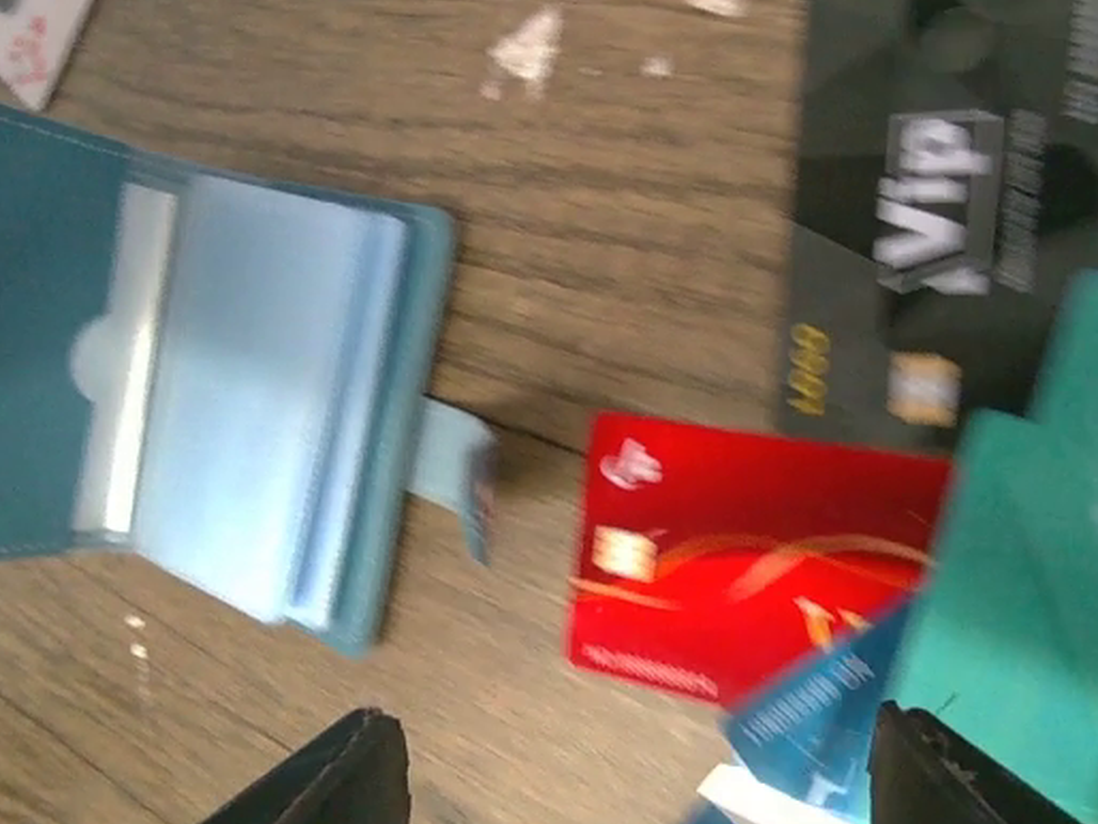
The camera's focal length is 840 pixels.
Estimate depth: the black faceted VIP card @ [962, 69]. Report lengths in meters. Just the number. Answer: 0.142
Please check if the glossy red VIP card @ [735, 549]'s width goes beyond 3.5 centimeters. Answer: Yes.
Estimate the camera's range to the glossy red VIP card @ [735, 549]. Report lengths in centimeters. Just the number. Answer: 16.0
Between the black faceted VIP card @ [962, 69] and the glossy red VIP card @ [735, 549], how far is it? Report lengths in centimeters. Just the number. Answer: 9.4
